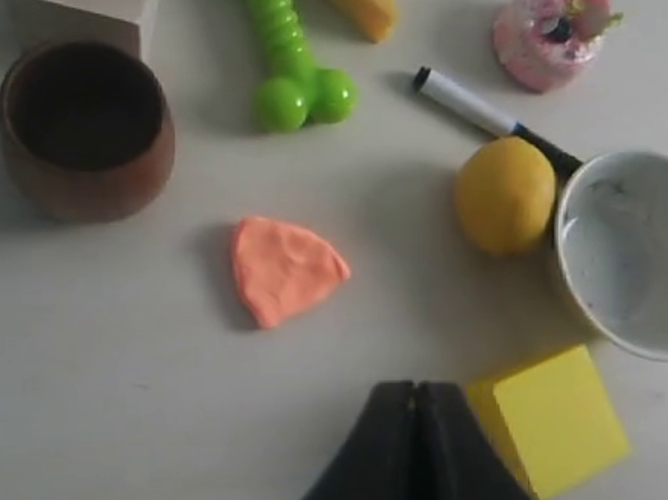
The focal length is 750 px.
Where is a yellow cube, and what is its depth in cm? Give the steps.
Location: (548, 418)
Opposite edges: (524, 367), (576, 483)
Size in pixels = sqrt((576 - 524)^2 + (483 - 367)^2) = 127 px
True size: about 6.2 cm
Distance from the camera = focal length * true size / size in pixels = 750 * 6.2 / 127 = 36.6 cm
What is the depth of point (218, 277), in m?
0.399
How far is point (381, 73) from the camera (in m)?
0.466
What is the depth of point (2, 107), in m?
0.308
